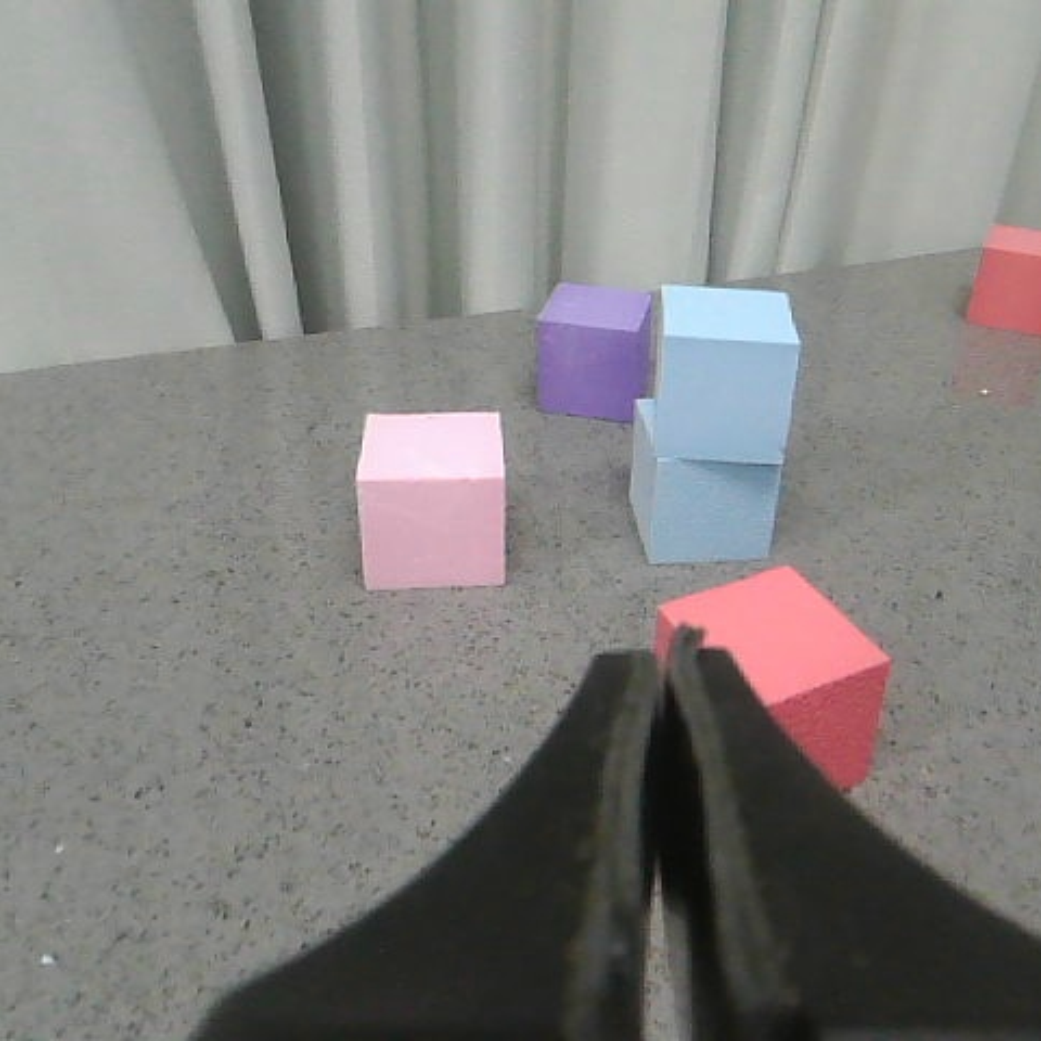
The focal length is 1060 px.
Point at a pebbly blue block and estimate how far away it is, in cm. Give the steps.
Position in the image: (731, 345)
Edge pixels: (719, 461), (733, 288)
Size in the image = sqrt((733 - 719)**2 + (461 - 288)**2) = 174 px
Real size ~ 8.0 cm
Distance from the camera = focal length * real size / size in the image = 1060 * 8.0 / 174 = 48.7 cm
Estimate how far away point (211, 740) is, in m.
0.398
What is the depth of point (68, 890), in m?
0.341
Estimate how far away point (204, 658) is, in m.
0.435
